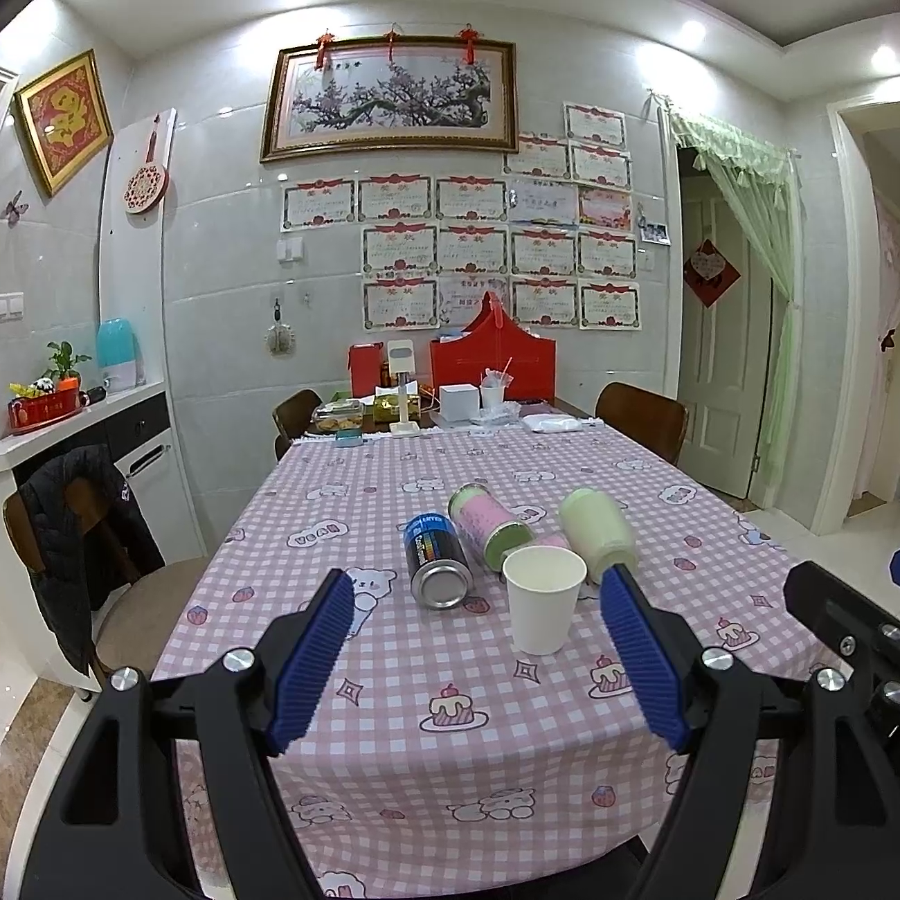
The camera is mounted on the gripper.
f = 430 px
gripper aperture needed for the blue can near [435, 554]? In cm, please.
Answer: 5.9 centimeters
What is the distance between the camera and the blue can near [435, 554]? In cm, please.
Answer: 42.9 centimeters
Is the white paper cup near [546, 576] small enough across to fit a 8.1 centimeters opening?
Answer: yes
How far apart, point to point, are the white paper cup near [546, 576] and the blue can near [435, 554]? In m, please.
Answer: 0.123 meters
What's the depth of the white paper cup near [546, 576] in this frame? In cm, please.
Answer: 36.3 centimeters
